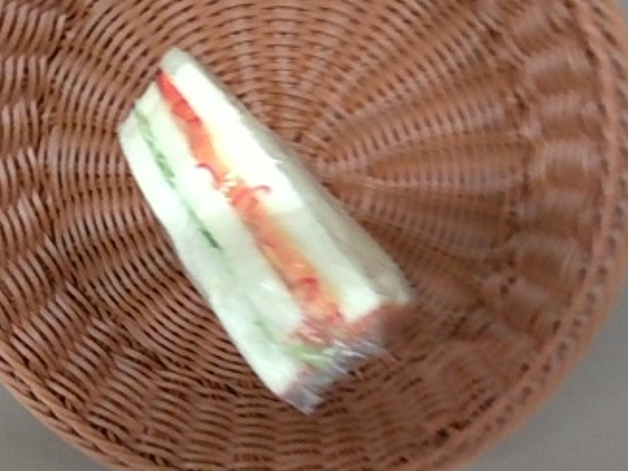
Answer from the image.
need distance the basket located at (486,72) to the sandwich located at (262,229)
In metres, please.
About 0.137 metres.
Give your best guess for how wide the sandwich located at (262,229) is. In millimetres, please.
About 56 millimetres.
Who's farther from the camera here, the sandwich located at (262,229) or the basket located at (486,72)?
The basket.
